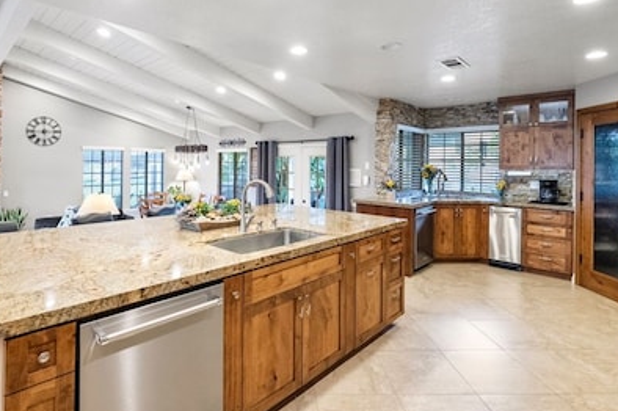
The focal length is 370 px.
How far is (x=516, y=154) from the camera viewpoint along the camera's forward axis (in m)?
5.26

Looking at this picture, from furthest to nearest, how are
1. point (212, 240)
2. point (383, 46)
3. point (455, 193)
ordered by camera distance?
point (455, 193)
point (383, 46)
point (212, 240)

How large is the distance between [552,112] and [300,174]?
428cm

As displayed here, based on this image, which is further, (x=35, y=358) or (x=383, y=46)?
(x=383, y=46)

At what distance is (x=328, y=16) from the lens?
8.27 ft

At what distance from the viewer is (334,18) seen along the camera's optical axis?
2551 millimetres

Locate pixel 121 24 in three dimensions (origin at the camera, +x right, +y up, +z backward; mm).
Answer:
(-1464, 1414, -2586)

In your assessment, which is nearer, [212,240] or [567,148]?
[212,240]

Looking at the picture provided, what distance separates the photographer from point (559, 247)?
493cm

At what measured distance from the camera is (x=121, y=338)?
4.38ft

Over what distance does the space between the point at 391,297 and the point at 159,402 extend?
7.02ft

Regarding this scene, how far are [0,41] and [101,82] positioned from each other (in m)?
2.54

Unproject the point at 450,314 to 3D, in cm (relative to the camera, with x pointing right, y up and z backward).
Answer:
(132, -100, -372)

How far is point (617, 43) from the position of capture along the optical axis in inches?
121

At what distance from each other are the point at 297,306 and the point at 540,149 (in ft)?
14.6

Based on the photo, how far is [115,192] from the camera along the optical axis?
8121mm

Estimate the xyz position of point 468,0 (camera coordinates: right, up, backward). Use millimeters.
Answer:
(994, 1307, -2258)

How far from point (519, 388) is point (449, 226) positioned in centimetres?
315

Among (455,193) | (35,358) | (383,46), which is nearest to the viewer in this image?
(35,358)

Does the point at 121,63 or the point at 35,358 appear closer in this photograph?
the point at 35,358

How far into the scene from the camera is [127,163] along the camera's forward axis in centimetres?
826

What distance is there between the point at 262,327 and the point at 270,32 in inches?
87.3

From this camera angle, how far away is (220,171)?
9.25 meters
